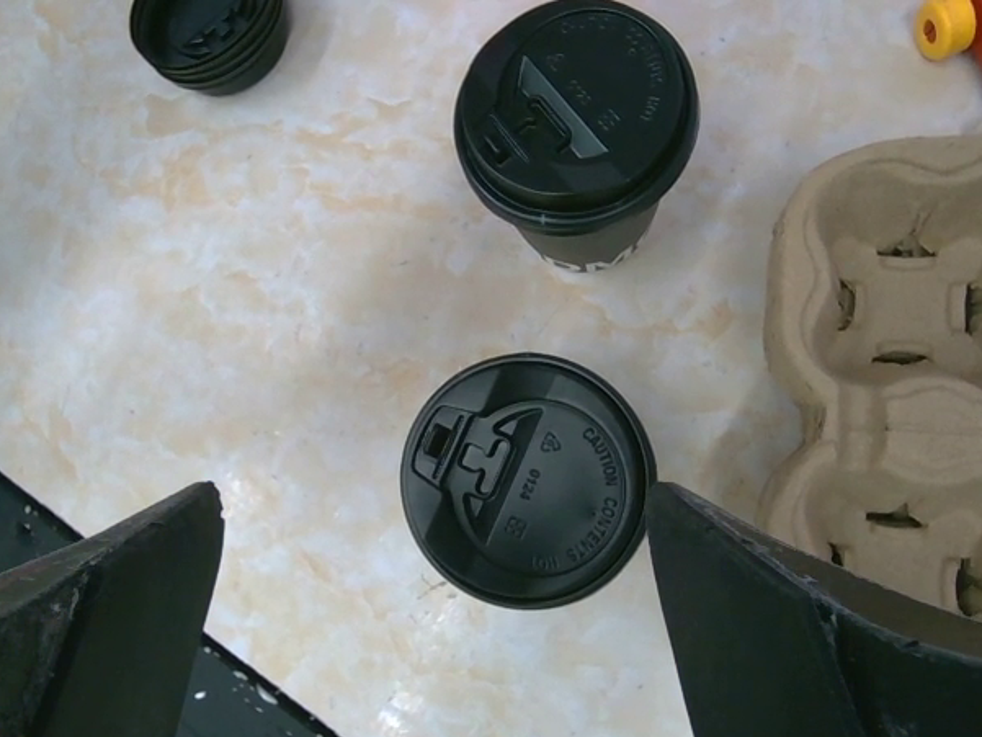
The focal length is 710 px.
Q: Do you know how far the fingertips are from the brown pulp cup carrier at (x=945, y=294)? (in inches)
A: 10.0 in
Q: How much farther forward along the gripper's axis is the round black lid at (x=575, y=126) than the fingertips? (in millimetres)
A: 154 mm
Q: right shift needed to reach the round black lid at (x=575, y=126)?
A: Yes
